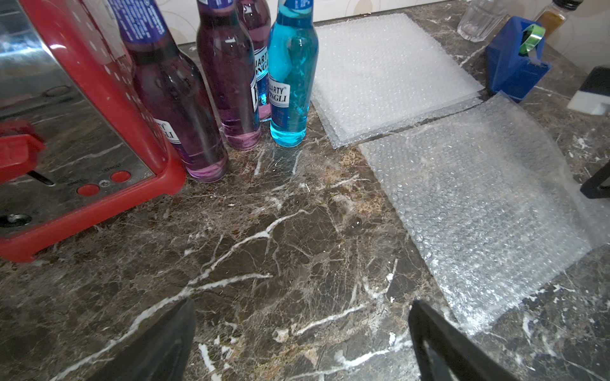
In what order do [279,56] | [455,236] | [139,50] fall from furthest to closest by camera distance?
[455,236], [279,56], [139,50]

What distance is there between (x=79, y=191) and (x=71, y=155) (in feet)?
0.139

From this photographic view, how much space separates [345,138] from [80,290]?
359 mm

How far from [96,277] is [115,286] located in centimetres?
2.3

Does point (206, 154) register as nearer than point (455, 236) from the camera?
Yes

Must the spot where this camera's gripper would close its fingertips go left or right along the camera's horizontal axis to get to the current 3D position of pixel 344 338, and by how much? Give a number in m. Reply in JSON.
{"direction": "right", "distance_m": 0.044}

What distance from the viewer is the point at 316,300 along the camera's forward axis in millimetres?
238

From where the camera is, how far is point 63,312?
212 millimetres

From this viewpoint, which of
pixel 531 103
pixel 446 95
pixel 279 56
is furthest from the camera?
pixel 531 103

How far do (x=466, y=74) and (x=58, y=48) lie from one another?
572 mm

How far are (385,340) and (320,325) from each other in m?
0.072

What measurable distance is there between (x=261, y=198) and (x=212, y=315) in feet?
0.439

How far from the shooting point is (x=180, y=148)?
0.218 metres

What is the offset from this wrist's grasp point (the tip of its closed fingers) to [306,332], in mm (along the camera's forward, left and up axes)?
(130, -4, -90)

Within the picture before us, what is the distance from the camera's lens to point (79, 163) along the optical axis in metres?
0.181

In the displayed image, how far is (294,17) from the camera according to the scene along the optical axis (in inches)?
7.37

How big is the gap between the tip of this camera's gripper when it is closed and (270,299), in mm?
156

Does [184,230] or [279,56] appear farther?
[184,230]

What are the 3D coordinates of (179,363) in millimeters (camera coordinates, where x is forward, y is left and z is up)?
(83, 48, -63)

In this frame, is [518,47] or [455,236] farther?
[518,47]

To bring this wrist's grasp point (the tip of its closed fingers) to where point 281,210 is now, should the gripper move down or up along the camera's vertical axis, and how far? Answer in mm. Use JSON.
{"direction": "up", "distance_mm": 26}

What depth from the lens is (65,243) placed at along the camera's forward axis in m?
0.238

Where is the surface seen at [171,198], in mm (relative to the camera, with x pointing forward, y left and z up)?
(271, 166, -10)

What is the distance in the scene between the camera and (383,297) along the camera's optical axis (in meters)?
0.246

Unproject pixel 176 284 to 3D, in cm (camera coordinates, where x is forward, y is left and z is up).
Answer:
(23.2, 13.6, -9.6)

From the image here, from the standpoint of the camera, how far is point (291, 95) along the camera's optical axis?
0.239 meters

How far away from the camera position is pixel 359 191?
0.991ft
